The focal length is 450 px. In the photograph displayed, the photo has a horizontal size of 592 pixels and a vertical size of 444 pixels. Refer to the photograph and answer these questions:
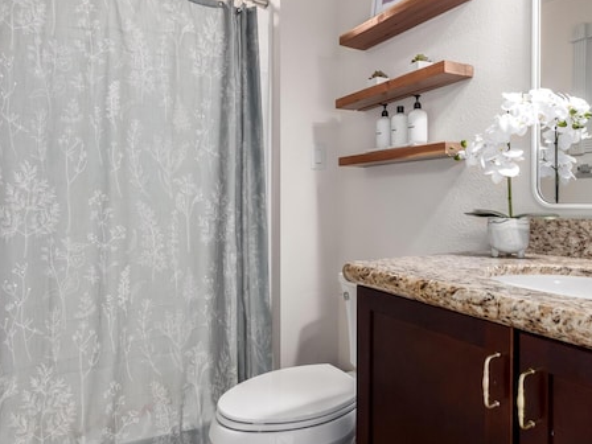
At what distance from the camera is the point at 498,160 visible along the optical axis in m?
1.13

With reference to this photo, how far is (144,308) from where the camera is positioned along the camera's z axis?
6.00ft

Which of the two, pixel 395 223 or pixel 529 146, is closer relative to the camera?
pixel 529 146

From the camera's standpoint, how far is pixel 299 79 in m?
2.06

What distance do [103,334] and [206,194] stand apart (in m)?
0.65

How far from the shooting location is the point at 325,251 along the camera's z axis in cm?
217

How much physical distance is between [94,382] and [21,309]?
37cm

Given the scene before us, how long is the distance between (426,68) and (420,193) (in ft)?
1.56

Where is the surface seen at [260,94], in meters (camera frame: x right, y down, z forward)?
(-0.15, -0.58, 2.02)

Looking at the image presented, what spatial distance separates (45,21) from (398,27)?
1278 mm

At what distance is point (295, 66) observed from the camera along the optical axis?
80.7 inches

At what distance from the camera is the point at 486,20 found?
1370mm

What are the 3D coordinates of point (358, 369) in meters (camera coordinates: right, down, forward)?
(0.15, 0.35, 1.07)

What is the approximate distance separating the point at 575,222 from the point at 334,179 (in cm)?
122

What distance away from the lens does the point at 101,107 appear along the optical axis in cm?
173

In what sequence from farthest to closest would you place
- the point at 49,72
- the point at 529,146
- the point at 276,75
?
the point at 276,75 → the point at 49,72 → the point at 529,146

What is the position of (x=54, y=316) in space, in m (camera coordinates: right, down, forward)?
(-0.84, 0.33, 1.69)

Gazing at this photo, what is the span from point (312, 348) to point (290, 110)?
1123mm

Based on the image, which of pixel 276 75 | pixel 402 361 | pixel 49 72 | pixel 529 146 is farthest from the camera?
pixel 276 75

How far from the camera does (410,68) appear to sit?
170 centimetres

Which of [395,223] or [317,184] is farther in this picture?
[317,184]

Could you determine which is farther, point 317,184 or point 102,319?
point 317,184

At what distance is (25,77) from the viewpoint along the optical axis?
5.31 ft
